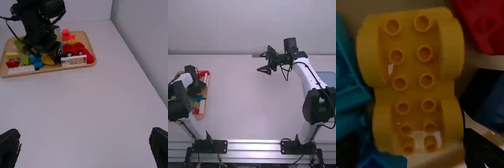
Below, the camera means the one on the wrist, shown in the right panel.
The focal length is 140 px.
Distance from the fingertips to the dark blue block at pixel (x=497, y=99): 5.8 cm.
